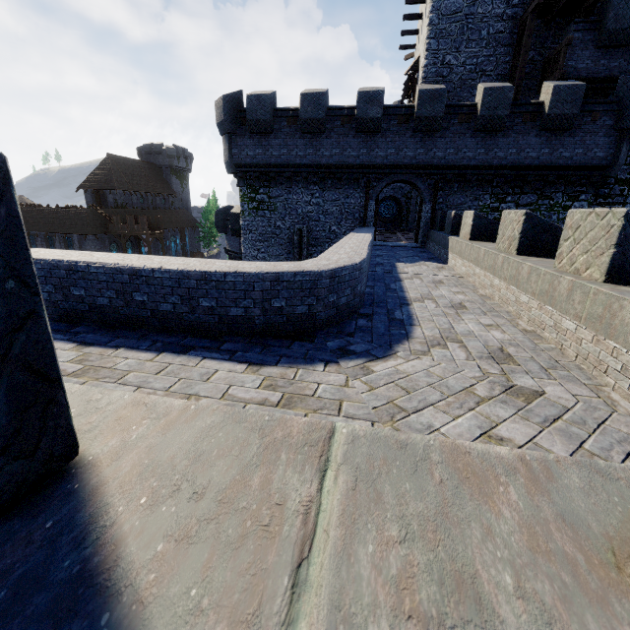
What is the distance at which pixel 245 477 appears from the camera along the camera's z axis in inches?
40.7

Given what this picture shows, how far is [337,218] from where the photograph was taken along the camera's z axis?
62.6 feet

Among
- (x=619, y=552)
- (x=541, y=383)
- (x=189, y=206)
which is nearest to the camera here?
(x=619, y=552)

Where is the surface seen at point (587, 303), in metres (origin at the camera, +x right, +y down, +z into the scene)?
(3.65, -0.15, 4.22)

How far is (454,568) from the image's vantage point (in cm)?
79

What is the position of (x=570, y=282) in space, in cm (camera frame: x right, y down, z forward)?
(374, -48, 462)

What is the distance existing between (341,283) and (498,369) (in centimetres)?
263

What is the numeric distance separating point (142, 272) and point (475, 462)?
4.96 m

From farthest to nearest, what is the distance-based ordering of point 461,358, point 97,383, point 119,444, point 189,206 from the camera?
point 189,206, point 461,358, point 97,383, point 119,444

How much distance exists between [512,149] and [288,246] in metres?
13.1

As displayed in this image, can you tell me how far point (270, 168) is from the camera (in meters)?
18.6

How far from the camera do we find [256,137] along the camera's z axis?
712 inches

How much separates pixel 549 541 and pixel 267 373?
3212mm

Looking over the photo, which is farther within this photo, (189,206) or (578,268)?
(189,206)

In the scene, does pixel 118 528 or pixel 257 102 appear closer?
pixel 118 528

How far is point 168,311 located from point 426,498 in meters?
4.73

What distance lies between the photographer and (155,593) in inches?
28.3

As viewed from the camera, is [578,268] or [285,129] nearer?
[578,268]

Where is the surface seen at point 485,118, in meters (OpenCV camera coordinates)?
(8.37, -9.62, 15.44)

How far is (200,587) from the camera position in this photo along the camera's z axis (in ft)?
2.40

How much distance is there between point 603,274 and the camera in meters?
4.36

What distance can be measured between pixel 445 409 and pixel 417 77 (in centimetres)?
2632

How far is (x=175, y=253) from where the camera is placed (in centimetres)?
6006
